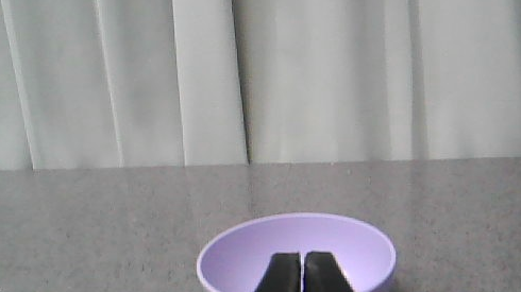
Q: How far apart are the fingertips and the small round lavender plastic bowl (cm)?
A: 27.8 cm
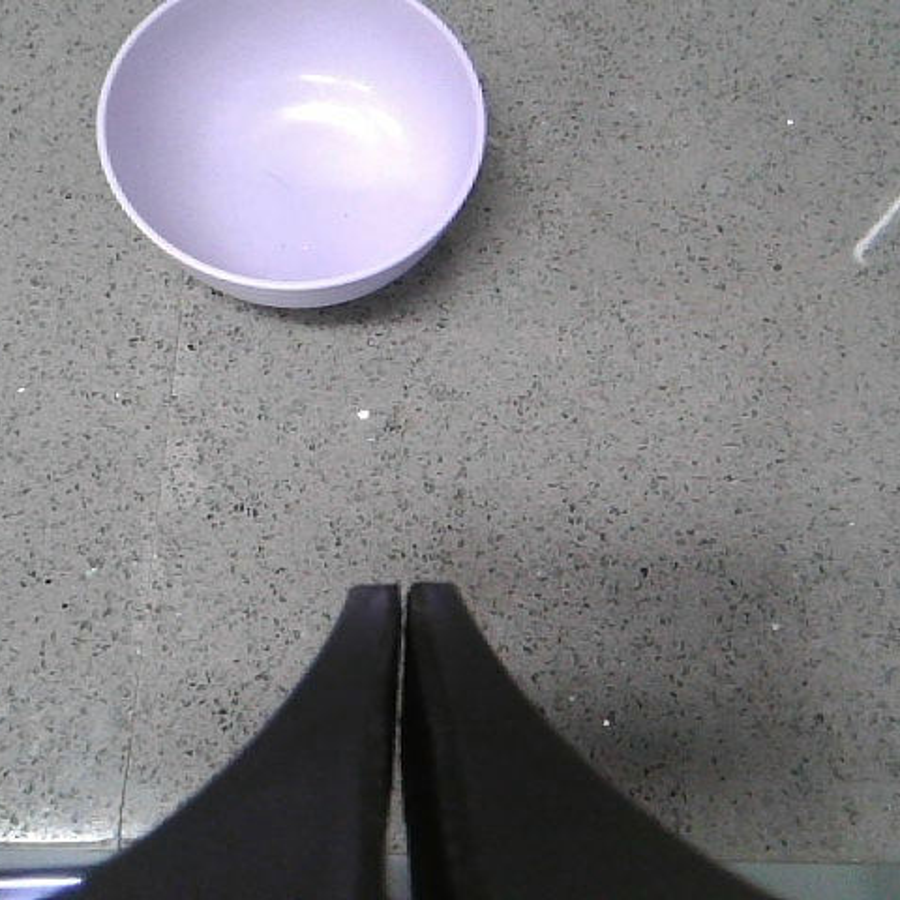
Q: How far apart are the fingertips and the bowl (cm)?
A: 29.3 cm
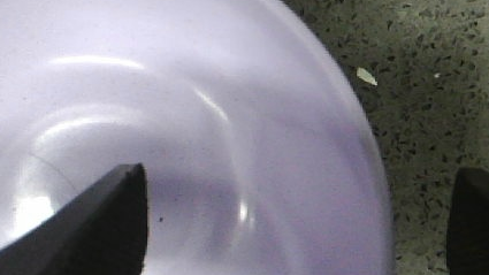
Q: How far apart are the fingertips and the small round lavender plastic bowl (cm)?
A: 6.7 cm
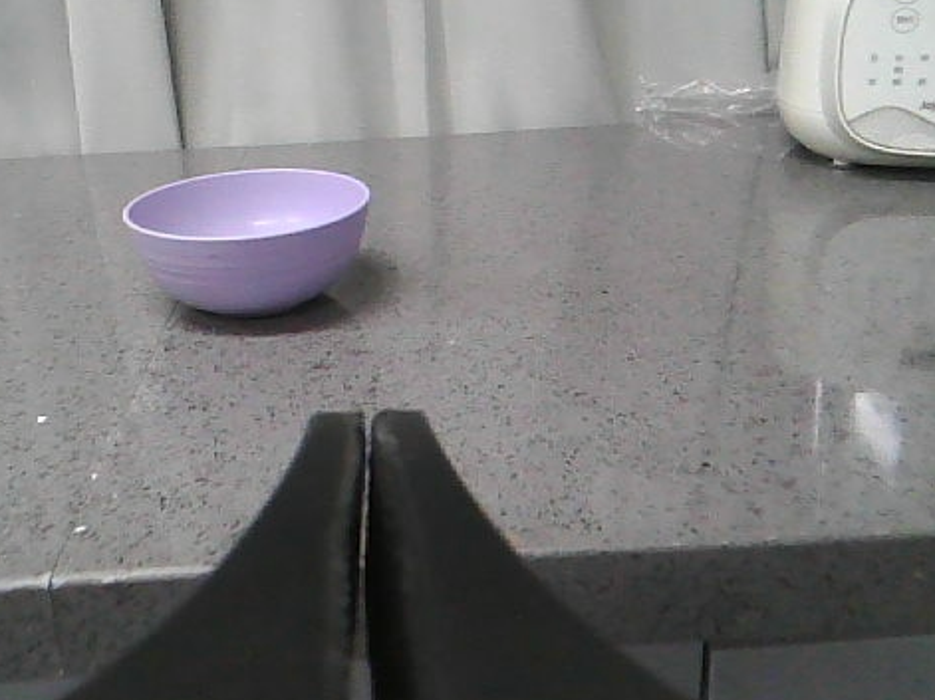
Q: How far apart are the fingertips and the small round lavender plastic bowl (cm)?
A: 35.8 cm
